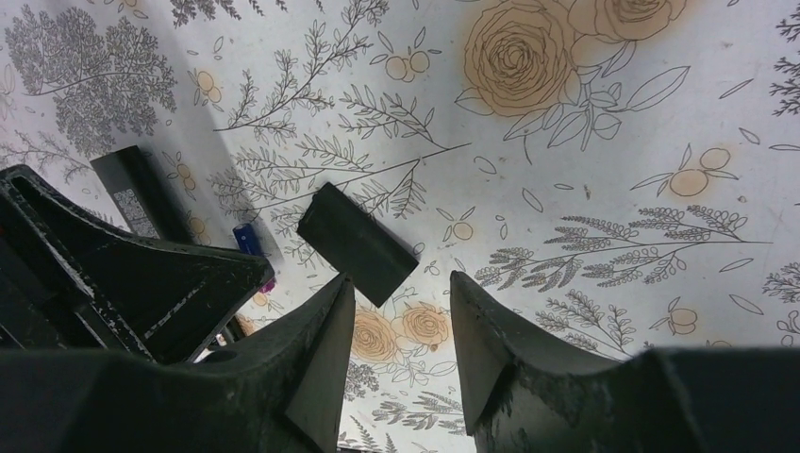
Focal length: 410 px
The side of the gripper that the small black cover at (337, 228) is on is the left.
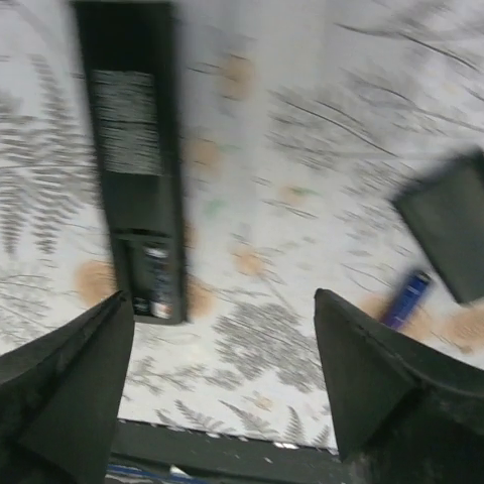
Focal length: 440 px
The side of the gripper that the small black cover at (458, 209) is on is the right.
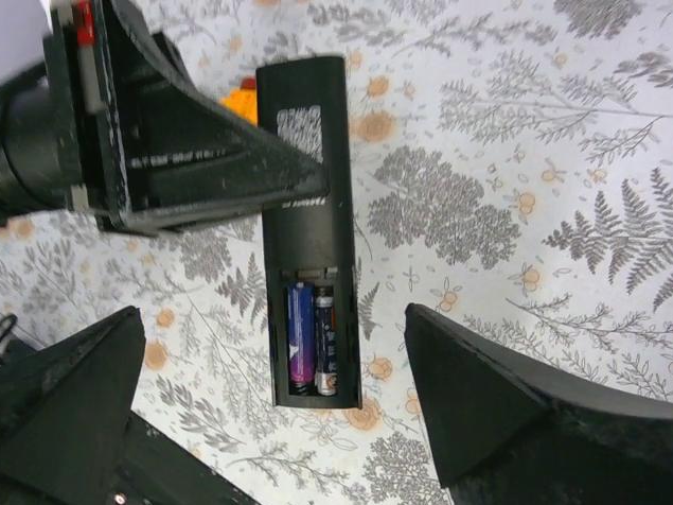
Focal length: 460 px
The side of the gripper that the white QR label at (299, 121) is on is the right.
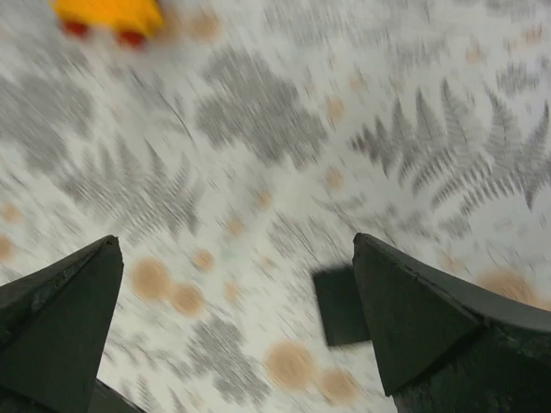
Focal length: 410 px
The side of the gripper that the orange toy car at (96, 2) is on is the left.
